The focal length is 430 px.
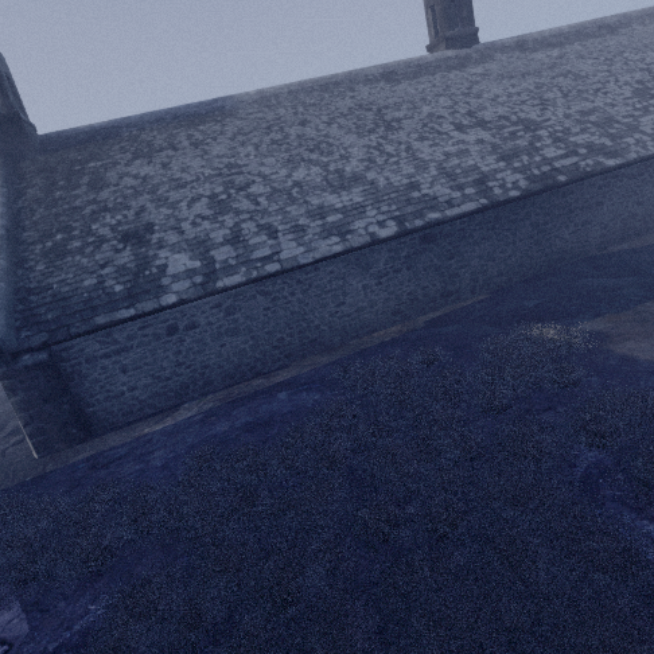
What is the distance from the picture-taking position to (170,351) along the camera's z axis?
11864 mm

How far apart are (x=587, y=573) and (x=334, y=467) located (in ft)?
12.1

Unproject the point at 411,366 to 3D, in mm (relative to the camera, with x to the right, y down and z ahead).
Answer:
(1984, 957, 10534)

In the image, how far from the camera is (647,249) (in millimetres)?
15536

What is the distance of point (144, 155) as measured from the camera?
14.7 metres

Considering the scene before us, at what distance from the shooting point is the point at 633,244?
652 inches

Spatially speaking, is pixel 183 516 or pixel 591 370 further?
pixel 591 370

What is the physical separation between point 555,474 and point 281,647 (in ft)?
14.6

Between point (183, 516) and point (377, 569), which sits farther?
point (183, 516)

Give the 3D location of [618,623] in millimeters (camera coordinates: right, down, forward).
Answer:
(2493, 2559, 3894)

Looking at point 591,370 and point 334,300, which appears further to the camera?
point 334,300

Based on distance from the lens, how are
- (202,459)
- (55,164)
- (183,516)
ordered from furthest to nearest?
(55,164), (202,459), (183,516)

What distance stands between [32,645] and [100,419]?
6735 mm

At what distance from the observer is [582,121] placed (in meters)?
17.4

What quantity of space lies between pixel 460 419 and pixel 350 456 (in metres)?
2.31

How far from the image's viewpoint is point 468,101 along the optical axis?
17.9 meters

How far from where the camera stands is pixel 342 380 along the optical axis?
35.1 ft

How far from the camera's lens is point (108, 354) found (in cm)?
1130

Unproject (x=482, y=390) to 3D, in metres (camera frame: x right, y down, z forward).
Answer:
(3.08, 1.28, 8.88)

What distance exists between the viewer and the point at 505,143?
16.2m

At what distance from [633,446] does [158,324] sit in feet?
34.6

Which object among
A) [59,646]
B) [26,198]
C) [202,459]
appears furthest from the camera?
[26,198]

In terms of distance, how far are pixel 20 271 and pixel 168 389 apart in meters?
5.39
